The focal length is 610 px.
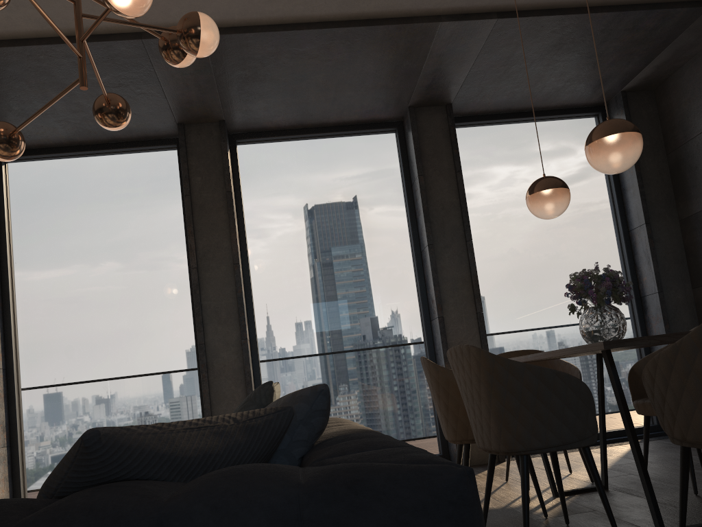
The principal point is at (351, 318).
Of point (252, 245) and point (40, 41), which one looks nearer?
point (40, 41)

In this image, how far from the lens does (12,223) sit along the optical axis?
16.3 ft

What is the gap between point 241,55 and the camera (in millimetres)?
4052

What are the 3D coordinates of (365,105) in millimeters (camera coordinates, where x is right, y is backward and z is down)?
(122, -4994, -1761)

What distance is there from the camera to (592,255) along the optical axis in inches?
213

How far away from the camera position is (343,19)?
3883mm

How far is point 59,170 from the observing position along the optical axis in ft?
16.6

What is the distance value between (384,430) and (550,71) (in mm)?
3181

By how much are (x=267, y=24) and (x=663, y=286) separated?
380 cm

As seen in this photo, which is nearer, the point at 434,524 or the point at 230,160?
the point at 434,524

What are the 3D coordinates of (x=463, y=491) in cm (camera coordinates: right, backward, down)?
(17, -92, 26)

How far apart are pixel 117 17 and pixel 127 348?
2461mm

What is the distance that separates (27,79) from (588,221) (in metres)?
4.58

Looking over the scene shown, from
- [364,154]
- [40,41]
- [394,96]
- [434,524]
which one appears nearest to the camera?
[434,524]

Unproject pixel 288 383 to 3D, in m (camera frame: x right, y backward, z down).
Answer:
(-0.51, -5.01, 0.53)

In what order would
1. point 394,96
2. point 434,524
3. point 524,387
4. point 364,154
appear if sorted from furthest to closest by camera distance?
point 364,154
point 394,96
point 524,387
point 434,524

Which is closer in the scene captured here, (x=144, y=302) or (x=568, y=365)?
(x=568, y=365)

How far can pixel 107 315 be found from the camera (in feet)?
16.2

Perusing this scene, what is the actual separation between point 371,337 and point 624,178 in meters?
2.69

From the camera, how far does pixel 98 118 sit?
3.14 meters

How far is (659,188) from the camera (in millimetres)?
5265

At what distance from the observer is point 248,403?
2184 mm

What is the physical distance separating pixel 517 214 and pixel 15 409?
448 cm
